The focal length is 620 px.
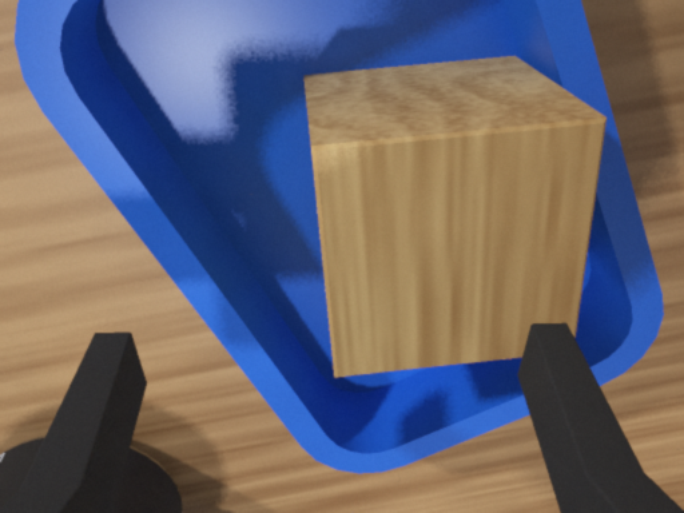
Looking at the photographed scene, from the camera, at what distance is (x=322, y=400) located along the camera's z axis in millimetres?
183

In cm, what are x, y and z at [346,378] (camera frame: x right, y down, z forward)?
(0.1, 3.8, 19.5)

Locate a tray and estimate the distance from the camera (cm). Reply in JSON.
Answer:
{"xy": [245, 198], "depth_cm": 16.2}

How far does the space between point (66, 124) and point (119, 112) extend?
0.050 ft

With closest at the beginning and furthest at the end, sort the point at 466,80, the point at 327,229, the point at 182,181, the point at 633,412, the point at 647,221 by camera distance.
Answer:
the point at 327,229
the point at 466,80
the point at 182,181
the point at 647,221
the point at 633,412

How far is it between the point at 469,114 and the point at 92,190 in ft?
0.328

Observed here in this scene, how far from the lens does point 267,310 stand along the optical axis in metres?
0.172

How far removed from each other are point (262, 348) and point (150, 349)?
50 mm

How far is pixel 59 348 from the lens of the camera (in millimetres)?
184

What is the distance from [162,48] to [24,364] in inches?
4.15

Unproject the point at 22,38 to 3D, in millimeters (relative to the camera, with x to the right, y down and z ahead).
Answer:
(-59, -40, 116)

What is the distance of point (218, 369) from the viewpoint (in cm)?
19.3

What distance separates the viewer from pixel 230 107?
150 millimetres

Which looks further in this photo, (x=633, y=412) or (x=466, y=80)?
(x=633, y=412)

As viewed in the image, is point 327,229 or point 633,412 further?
point 633,412

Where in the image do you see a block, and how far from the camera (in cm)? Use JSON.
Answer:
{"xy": [449, 209], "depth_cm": 11.2}

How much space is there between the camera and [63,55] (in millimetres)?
119

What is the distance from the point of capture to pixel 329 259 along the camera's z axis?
0.115 metres

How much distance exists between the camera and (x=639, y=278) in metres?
0.154
